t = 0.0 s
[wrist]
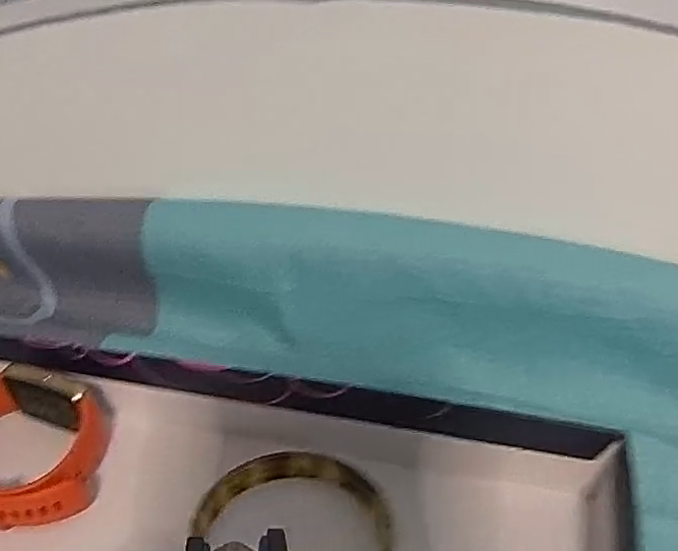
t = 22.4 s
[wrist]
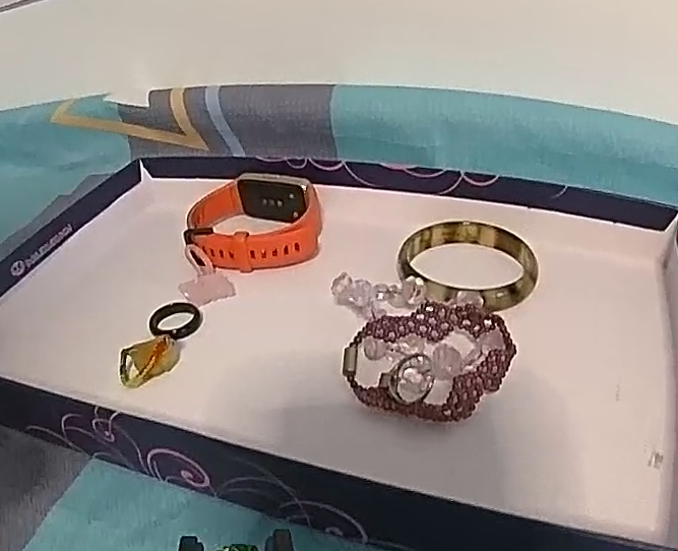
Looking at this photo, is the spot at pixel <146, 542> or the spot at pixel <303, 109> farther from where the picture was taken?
the spot at pixel <303, 109>
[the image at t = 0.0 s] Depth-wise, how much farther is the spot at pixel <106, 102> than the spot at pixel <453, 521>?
8.7 centimetres
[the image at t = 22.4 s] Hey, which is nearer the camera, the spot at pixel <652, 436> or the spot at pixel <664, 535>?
the spot at pixel <664, 535>
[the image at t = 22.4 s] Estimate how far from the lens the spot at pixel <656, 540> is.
15.7 centimetres
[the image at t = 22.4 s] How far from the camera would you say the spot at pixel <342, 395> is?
21.7 centimetres
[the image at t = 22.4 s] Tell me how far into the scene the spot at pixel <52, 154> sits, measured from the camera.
48.2 centimetres
